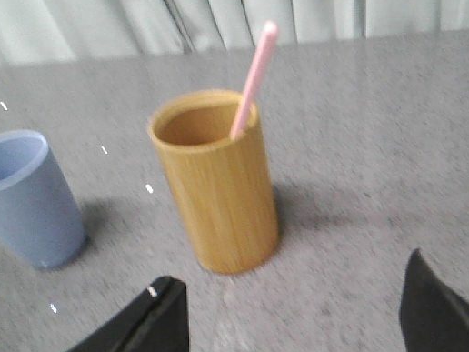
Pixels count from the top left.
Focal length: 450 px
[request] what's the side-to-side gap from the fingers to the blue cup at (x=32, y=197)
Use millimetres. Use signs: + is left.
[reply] 205
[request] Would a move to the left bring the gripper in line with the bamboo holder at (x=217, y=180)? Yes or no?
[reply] Yes
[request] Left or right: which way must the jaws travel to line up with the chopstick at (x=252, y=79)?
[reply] left
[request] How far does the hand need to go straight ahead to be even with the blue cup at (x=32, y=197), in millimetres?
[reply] 234
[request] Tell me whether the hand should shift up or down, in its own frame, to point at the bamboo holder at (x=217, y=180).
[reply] down
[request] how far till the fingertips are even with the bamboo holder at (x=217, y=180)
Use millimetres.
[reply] 199
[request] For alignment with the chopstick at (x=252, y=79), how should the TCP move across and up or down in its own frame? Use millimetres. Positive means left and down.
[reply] (23, -33)
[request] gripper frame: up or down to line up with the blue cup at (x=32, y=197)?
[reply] down
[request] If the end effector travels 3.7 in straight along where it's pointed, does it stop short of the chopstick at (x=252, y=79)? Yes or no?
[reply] Yes
